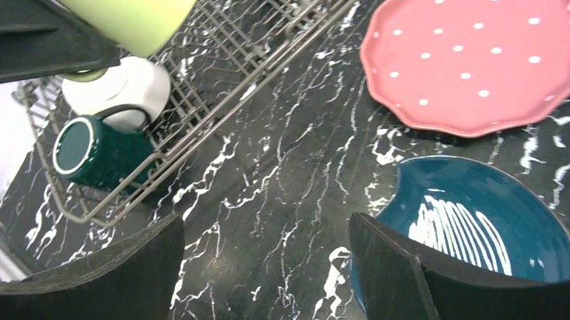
**Question:** In the photo, is the pink plate located at (473, 60) further right or further left than the rack located at (242, 37)?
**Answer:** right

**Question:** Which direction, right or left, gets the mug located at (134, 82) over to the rack located at (242, 37)?
**Answer:** right

**Question:** Which side of the image would the rack located at (242, 37) move toward on its way to the dark green cup, the left or the right?
**Answer:** left

**Question:** On screen, must the dark green cup move down or up to reach the pink plate located at (473, 60)?
**Answer:** up

